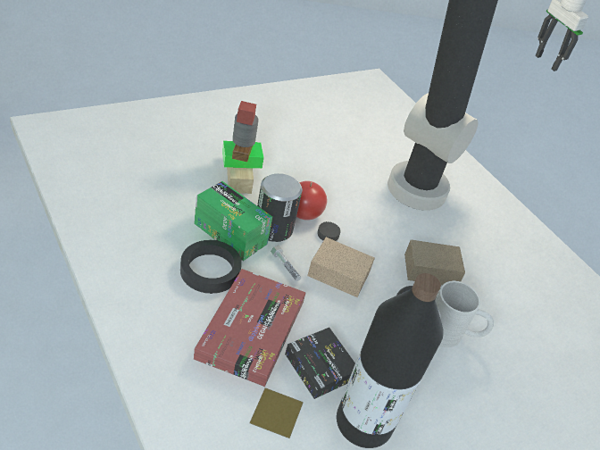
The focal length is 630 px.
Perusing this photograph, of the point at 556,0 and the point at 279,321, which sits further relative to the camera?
the point at 556,0

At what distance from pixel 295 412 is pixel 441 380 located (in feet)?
0.82

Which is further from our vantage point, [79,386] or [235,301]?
[79,386]

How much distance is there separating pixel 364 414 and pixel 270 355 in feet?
0.59

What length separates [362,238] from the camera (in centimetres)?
121.8

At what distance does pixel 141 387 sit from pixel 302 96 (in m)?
0.87

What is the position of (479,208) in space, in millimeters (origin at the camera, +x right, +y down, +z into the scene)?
(388, -36, 1350)

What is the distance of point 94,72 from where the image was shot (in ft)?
8.97

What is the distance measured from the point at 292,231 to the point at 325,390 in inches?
13.26

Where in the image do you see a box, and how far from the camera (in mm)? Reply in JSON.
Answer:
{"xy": [340, 267], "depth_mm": 1096}

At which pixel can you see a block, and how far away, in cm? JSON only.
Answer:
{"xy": [237, 163], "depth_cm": 124.4}

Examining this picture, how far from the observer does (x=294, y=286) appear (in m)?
1.10

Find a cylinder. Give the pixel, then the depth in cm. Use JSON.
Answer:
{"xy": [245, 133], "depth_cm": 119.8}

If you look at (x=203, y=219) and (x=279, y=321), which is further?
(x=203, y=219)

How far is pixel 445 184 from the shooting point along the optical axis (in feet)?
4.38

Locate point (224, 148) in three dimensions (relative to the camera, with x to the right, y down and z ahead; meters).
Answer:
(-0.147, -0.149, 1.241)

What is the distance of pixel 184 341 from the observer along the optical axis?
3.224ft

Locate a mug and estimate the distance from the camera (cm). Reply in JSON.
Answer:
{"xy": [456, 319], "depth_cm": 100.6}

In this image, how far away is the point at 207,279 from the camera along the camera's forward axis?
1.05m

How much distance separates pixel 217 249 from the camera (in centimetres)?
111.3

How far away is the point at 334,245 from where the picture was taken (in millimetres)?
1134
